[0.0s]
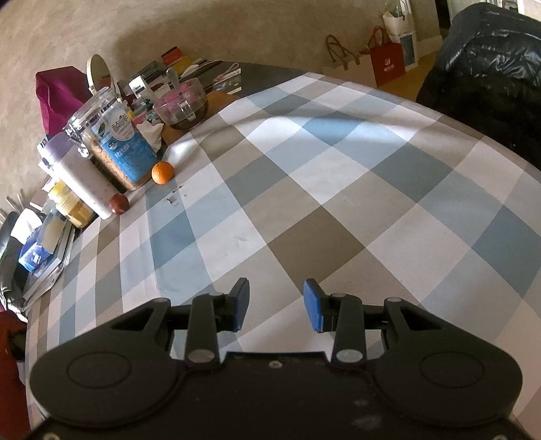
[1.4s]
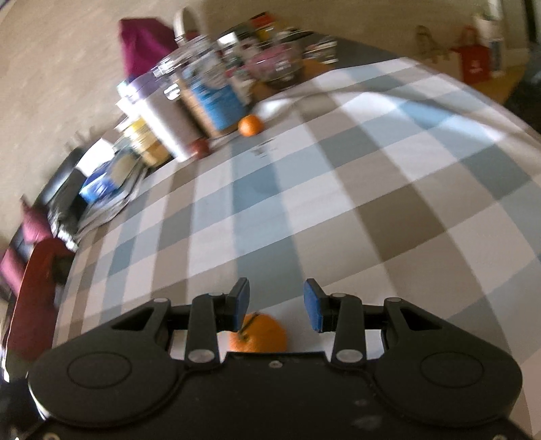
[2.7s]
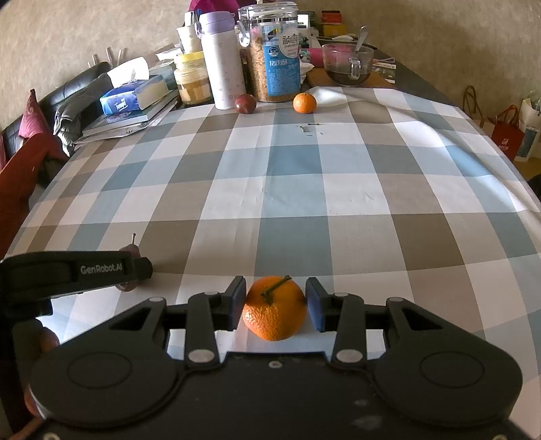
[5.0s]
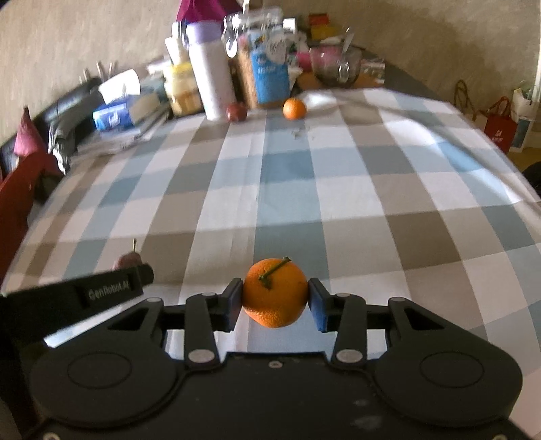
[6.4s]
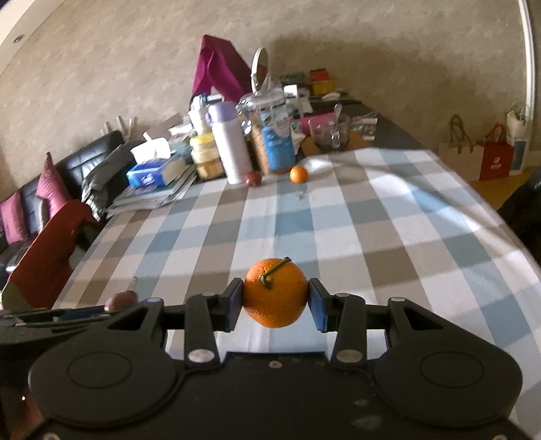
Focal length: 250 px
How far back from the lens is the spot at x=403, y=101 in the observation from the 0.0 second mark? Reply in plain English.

The z-distance from the camera to the spot at x=403, y=101 in the observation from the 0.0 second mark is 289 mm.

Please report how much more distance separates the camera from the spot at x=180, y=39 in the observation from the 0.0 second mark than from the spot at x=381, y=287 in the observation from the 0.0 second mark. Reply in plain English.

The range offset of the spot at x=180, y=39 in the observation from the 0.0 second mark beyond the spot at x=381, y=287 in the observation from the 0.0 second mark is 903 mm.

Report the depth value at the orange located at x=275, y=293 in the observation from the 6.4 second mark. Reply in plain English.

The estimated depth of the orange located at x=275, y=293 in the observation from the 6.4 second mark from the camera is 121 mm.

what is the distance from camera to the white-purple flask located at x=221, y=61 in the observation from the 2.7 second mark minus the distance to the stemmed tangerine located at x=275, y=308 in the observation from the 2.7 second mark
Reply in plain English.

The depth of the white-purple flask located at x=221, y=61 in the observation from the 2.7 second mark exceeds that of the stemmed tangerine located at x=275, y=308 in the observation from the 2.7 second mark by 228 mm.

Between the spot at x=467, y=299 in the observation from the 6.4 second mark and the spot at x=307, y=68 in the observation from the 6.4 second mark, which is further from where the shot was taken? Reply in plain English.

Of the spot at x=307, y=68 in the observation from the 6.4 second mark and the spot at x=467, y=299 in the observation from the 6.4 second mark, the camera is farther from the spot at x=307, y=68 in the observation from the 6.4 second mark.

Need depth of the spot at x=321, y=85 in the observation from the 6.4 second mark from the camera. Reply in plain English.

The distance from the camera to the spot at x=321, y=85 in the observation from the 6.4 second mark is 1321 mm.

